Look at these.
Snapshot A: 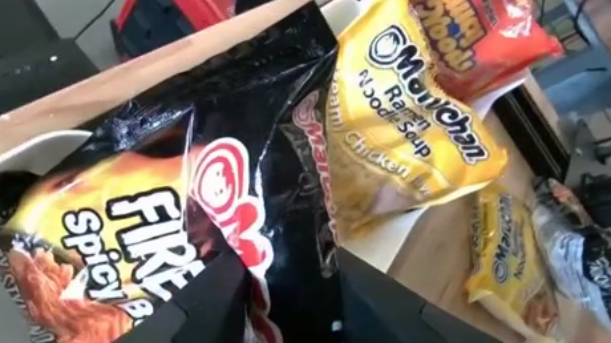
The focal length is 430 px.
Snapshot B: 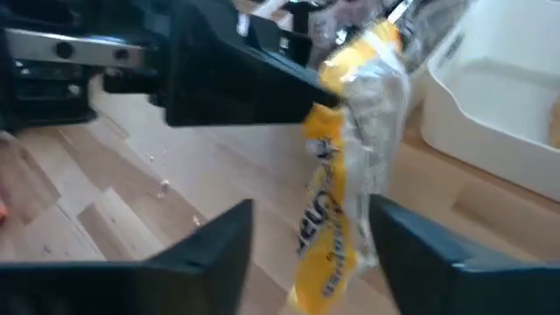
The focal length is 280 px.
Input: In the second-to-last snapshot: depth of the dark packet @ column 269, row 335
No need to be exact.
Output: 10 cm.
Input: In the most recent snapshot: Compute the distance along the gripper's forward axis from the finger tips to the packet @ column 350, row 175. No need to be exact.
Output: 1 cm.
